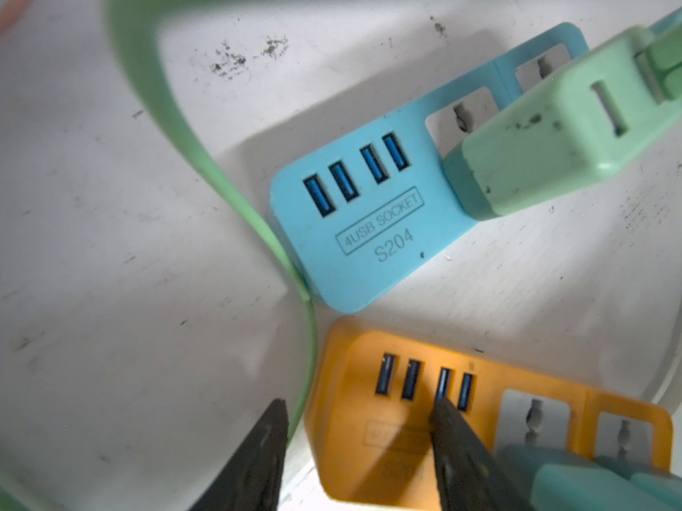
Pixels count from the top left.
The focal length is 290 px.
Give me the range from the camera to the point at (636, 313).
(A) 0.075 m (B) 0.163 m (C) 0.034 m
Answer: (B) 0.163 m
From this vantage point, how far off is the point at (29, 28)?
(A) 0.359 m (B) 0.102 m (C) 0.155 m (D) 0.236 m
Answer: (B) 0.102 m
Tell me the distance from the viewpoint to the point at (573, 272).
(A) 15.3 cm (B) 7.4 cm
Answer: (A) 15.3 cm
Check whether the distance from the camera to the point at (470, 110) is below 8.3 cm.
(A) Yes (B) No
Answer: (B) No
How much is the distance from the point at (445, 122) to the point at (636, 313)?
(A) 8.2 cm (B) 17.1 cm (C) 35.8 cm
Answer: (B) 17.1 cm
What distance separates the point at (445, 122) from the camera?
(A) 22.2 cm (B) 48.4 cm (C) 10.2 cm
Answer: (C) 10.2 cm
